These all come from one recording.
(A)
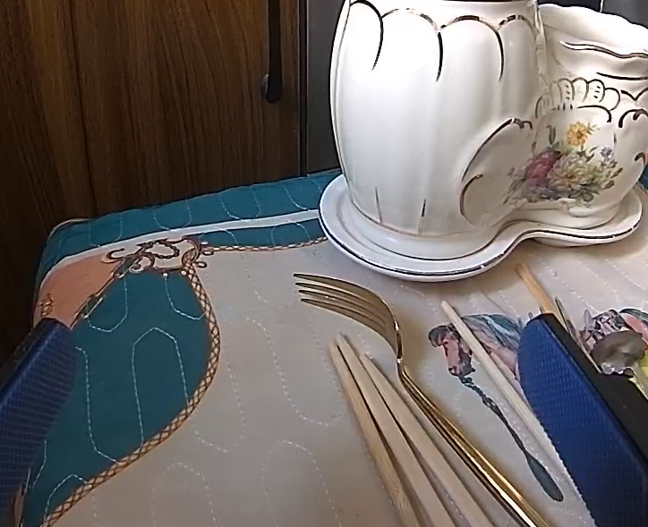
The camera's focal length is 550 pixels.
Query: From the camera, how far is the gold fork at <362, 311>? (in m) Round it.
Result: 0.25
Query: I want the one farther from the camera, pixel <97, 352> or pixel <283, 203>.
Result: pixel <283, 203>
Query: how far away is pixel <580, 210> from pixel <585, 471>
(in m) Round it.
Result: 0.20
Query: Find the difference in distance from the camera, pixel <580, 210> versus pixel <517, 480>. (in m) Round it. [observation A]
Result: 0.08
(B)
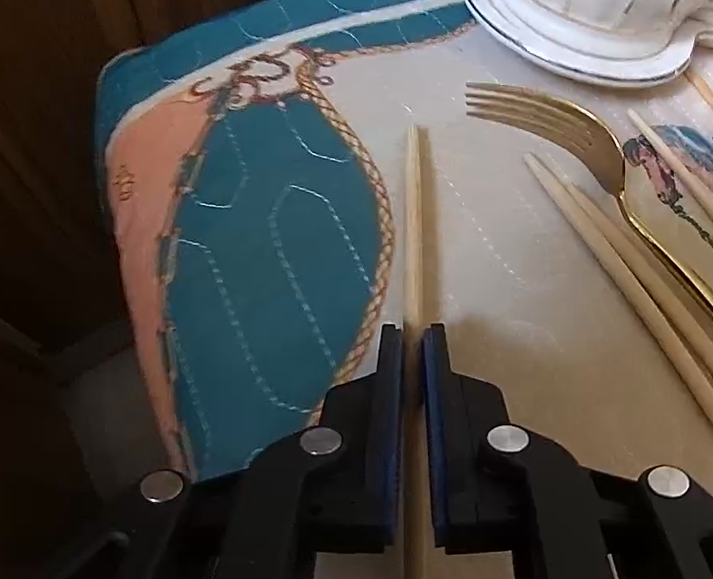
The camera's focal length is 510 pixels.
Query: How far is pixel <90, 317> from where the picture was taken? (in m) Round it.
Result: 0.54
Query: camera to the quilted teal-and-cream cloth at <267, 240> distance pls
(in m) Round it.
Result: 0.15
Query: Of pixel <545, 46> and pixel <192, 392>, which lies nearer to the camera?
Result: pixel <192, 392>
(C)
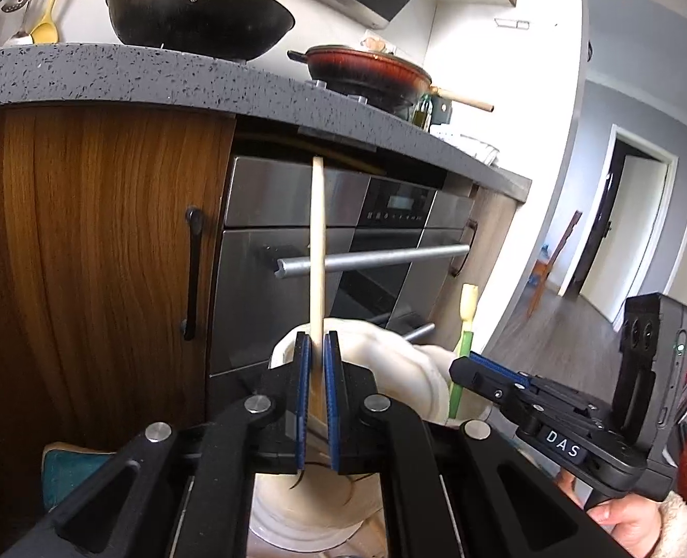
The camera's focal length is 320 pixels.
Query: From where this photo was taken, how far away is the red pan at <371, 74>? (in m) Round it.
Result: 0.58
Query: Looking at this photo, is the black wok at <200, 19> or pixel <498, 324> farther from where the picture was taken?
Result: pixel <498, 324>
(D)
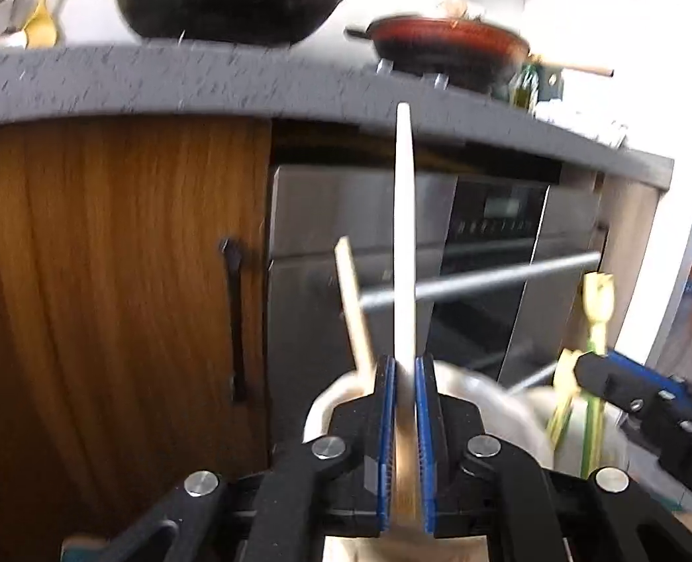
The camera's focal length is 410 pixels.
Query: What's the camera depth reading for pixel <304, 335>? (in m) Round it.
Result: 0.38
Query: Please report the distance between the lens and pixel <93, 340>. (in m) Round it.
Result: 0.27
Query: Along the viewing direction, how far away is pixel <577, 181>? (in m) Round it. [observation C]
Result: 2.64
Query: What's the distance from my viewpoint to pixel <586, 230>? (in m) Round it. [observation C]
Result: 2.73
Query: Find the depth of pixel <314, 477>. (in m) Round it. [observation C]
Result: 0.11
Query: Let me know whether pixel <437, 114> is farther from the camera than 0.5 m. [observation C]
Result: Yes.
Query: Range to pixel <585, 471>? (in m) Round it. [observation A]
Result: 0.08
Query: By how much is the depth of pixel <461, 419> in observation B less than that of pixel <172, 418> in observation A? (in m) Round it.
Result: 0.11
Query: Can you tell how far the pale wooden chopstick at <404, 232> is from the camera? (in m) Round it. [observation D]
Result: 0.15
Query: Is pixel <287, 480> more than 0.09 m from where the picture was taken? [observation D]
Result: No.
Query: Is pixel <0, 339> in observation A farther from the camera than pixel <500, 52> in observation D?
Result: No.
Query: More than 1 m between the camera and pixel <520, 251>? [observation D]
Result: No.
